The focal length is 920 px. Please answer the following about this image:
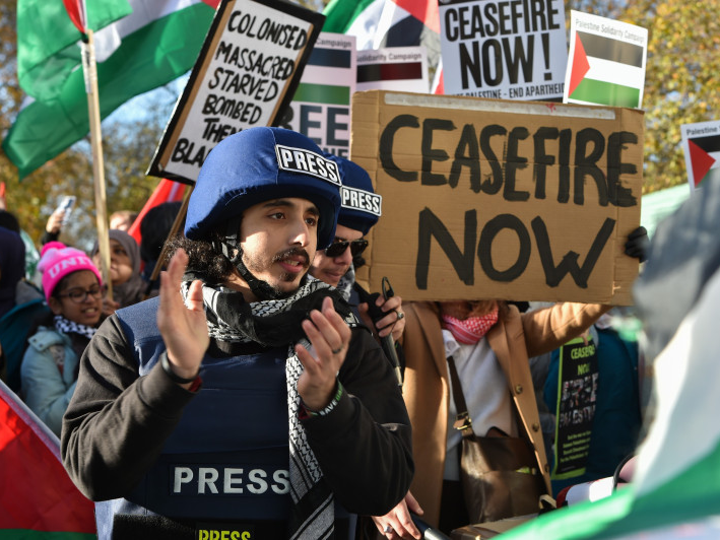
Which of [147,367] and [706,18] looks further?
[706,18]

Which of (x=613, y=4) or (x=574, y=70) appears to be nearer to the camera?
(x=574, y=70)

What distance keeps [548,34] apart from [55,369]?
315 centimetres

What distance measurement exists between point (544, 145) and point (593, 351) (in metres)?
1.57

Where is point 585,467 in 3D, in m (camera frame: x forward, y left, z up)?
(4.80, -1.17, -1.03)

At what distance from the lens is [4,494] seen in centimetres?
295

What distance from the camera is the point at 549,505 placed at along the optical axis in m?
2.97

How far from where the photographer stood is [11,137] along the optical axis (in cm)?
648

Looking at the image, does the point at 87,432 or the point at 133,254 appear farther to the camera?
the point at 133,254

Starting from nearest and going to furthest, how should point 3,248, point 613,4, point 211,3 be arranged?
point 3,248 → point 211,3 → point 613,4

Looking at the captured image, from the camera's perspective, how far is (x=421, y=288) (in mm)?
3474

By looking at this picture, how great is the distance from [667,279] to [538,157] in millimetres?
2856

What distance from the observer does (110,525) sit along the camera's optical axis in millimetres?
2147

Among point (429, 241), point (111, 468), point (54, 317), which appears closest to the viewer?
point (111, 468)

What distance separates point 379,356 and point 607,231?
1699 millimetres

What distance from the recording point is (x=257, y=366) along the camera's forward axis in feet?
7.08

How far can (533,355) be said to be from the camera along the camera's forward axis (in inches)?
158

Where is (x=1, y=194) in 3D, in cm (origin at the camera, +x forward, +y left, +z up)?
(829, 322, 68)

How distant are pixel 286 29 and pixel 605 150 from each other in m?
1.76

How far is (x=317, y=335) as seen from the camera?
1.86m

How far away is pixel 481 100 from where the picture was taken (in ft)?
11.8

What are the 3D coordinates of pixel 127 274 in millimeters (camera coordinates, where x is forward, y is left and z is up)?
(5870, 1480, -29)

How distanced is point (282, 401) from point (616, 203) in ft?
6.71
